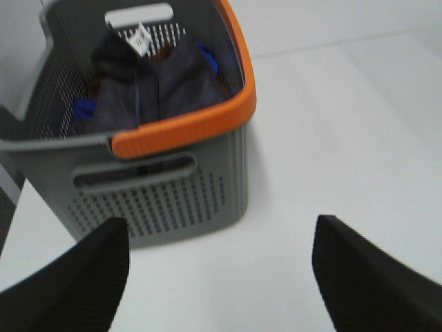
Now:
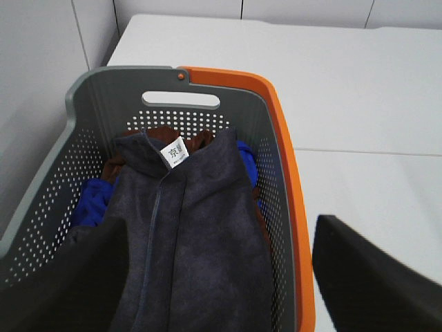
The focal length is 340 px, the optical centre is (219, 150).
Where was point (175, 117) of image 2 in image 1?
hidden
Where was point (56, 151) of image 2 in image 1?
[42, 64]
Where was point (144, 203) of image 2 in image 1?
[127, 100]
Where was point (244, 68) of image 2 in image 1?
hidden
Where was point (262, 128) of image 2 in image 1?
[212, 22]
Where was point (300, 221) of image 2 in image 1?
[242, 47]
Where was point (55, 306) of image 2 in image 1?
on the gripper
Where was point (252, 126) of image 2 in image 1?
[205, 26]
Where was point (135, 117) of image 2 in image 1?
hidden
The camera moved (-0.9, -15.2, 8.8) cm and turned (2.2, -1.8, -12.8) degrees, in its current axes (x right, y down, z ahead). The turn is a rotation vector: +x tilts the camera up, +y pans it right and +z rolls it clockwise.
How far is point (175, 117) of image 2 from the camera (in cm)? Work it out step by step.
Match in image 1: hidden, so can't triangulate
Estimated depth ≈ 53.4 cm
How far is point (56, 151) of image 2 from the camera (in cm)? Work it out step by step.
Match in image 1: (42, 64)
Lens distortion: small
With the camera's turn undone = (42, 64) rotated by (-2.2, 1.8, 12.8) degrees = (78, 44)
Shift in y = 44 − 151 = -107 px
Pixels from centre = 44 − 150 = -106 px
Depth = (focal length × move down − pixels from centre × move ahead) ÷ shift = (340 × (-15.2) − (-106) × 8.8) ÷ (-107) = (-5168 − (-932.8)) ÷ (-107) = -4235.2 ÷ (-107) = 39.6 cm
